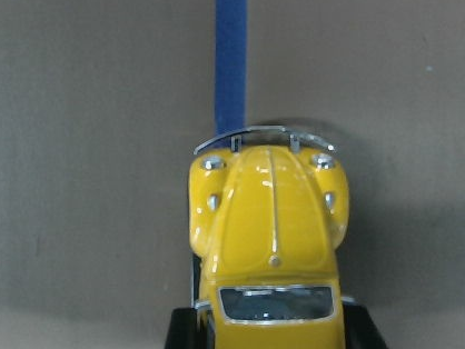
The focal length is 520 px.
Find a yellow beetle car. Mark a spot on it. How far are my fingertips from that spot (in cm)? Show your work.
Where the fingertips would meet: pixel (267, 341), depth ≈ 16.0 cm
Yellow beetle car: pixel (270, 190), depth ≈ 14.5 cm
Ahead = object depth − fingertip depth = 14.5 − 16.0 = -1.5 cm
Right of the fingertips ≈ 0.0 cm
Down from the fingertips ≈ -4.8 cm
Distance = √(ahead² + right² + down²) = √((-1.5)² + 0.0² + (-4.8)²) = 5.0 cm
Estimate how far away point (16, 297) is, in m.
0.17
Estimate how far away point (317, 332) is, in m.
0.13
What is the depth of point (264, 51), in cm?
17.0
